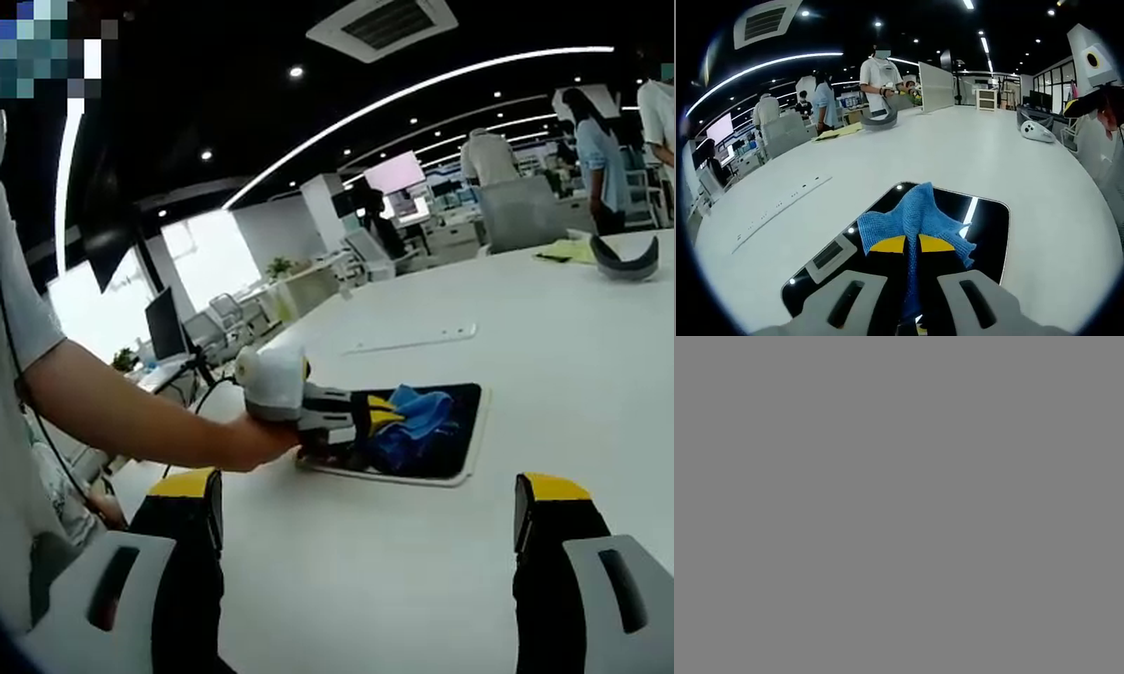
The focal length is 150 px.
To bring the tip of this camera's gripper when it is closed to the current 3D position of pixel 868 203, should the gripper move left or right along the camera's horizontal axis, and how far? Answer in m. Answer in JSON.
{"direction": "left", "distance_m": 0.051}

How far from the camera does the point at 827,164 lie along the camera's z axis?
338mm

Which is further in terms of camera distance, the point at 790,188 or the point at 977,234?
the point at 790,188

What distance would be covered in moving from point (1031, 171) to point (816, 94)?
2.267 meters

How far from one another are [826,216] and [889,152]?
21.3 cm

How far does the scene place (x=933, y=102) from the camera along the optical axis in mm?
1007

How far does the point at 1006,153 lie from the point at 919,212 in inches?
10.75

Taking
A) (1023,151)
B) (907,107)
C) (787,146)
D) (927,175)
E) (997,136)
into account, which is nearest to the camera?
(927,175)

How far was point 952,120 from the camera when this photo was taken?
2.081 ft

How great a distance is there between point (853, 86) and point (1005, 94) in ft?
19.536

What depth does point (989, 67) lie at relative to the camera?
438.6 cm

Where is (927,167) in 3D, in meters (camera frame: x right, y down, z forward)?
(0.033, -0.007, 0.263)

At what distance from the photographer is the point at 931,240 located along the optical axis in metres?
0.095

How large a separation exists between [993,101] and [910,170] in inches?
46.47

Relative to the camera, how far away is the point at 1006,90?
13.338 feet

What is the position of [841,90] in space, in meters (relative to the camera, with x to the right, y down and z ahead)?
(-2.609, -3.182, 4.700)

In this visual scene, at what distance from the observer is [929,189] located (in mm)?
151

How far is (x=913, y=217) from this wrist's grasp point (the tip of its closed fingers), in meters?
0.013

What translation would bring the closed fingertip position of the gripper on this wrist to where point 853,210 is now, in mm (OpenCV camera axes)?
(-70, 1, 56)

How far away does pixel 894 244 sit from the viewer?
3.50 inches

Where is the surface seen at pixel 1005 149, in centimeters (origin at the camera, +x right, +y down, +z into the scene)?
(23.8, -5.4, 30.4)

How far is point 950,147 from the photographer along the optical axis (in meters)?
0.338

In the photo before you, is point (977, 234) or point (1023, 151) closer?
point (977, 234)

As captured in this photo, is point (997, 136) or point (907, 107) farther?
point (907, 107)

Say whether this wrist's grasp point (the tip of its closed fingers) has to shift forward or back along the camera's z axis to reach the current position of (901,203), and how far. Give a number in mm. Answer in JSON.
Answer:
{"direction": "forward", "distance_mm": 20}

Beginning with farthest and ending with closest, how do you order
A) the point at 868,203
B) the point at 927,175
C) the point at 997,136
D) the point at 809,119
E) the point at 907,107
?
the point at 809,119 > the point at 907,107 > the point at 997,136 > the point at 927,175 > the point at 868,203

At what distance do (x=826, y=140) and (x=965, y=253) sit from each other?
2.287 ft
